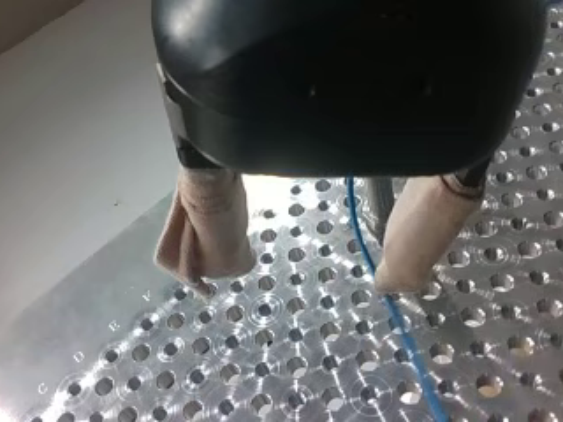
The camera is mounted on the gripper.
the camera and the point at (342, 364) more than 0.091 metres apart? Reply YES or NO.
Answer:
YES.
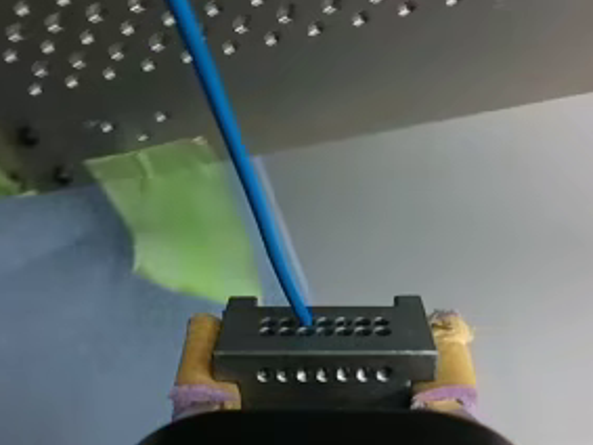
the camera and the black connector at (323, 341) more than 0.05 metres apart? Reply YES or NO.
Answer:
YES.
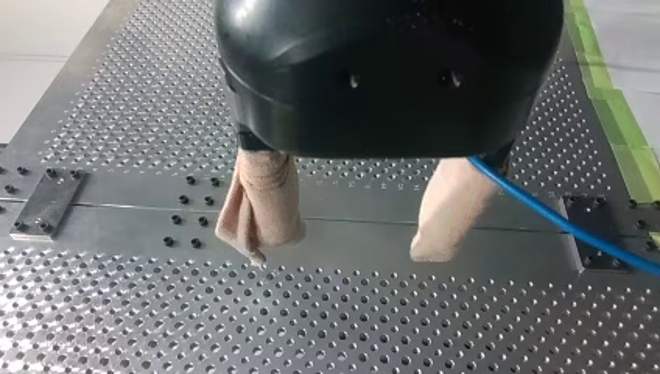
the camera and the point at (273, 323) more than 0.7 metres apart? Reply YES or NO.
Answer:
NO.
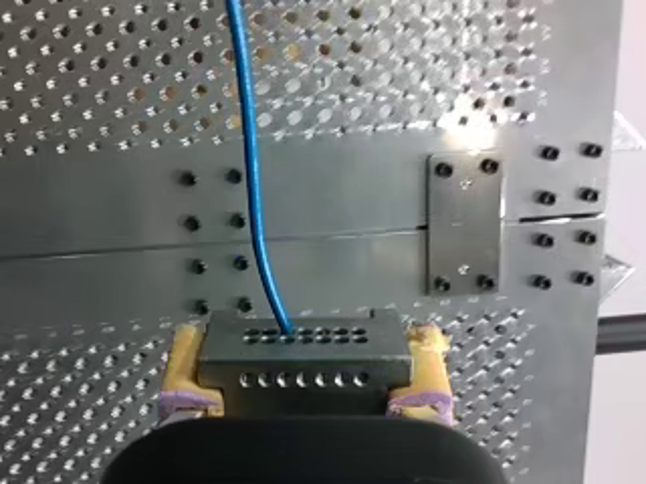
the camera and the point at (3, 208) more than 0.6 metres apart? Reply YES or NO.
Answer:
NO.
